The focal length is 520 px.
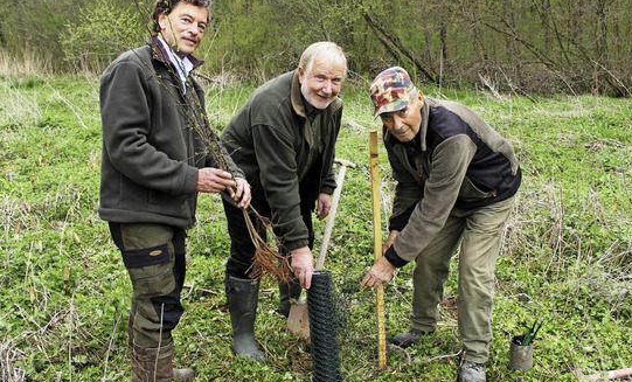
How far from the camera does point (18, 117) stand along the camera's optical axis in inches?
340

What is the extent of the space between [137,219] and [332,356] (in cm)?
128

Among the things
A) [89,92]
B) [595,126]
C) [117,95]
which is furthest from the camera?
[89,92]

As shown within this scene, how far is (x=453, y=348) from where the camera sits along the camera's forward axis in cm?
320

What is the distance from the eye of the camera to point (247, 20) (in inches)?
555

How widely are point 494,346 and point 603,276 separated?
3.81 ft

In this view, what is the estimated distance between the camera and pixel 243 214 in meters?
2.78

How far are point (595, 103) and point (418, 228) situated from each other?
8.69 meters

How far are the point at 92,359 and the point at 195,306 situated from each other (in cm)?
83

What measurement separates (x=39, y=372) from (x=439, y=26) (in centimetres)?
1269

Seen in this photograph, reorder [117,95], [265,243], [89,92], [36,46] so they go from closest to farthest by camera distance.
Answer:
[117,95] → [265,243] → [89,92] → [36,46]

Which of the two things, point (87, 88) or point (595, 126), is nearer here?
point (595, 126)

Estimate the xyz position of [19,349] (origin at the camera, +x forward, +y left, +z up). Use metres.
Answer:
(2.90, 1.65, -0.88)

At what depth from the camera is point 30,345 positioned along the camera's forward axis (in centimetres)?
307

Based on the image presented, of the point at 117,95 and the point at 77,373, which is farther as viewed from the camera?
the point at 77,373

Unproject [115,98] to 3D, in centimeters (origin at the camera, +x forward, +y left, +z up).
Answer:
(214, 82, 38)

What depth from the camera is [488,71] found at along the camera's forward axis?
13411 millimetres

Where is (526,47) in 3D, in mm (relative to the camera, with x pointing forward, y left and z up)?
(13289, -5303, 3621)

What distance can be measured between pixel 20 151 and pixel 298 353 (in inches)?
222

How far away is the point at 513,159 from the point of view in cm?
285

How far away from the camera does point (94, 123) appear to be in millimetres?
8332

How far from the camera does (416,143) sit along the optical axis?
271cm
